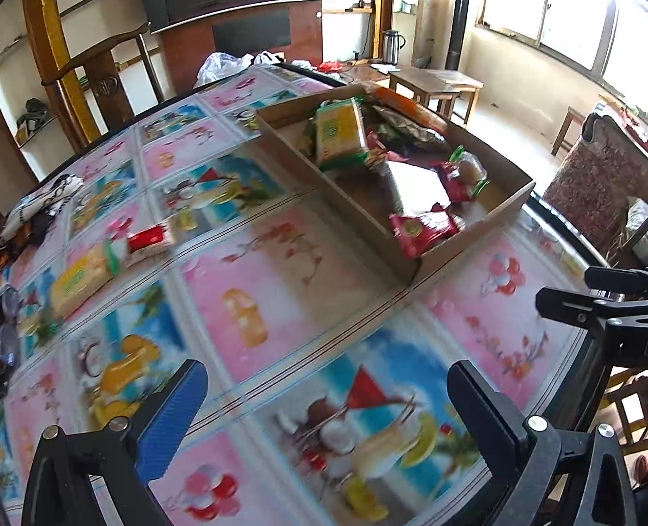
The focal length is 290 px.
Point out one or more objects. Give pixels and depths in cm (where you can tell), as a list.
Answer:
- yellow pack (82, 277)
- cardboard box (466, 241)
- yellow-green cracker pack (341, 131): 27.0 cm
- small red-and-white pack (151, 240): 23.9 cm
- red packet (422, 233): 19.8 cm
- wooden chair (98, 73)

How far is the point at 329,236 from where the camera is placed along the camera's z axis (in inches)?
10.08

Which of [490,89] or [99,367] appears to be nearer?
[99,367]

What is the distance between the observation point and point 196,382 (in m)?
0.09

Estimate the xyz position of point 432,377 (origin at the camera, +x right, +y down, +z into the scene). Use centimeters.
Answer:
(7.7, 8.0, 18.0)

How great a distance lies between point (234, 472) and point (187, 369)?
0.11 m

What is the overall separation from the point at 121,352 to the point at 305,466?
17.8 centimetres

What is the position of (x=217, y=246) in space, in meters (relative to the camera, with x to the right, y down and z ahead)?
(-0.099, -0.016, 0.253)

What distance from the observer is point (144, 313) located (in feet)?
0.70

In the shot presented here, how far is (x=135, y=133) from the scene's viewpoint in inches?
17.31

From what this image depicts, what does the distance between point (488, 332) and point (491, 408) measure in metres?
0.15

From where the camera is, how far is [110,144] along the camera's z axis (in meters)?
0.43

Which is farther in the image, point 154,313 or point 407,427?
point 154,313

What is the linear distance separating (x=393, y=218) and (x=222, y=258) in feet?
0.49

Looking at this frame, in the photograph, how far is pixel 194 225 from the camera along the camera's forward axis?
27.1 centimetres

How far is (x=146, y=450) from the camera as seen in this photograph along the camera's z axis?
2.16 inches

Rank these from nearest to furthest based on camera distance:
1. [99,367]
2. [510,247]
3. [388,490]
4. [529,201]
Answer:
1. [388,490]
2. [99,367]
3. [510,247]
4. [529,201]

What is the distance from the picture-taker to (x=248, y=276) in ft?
0.77
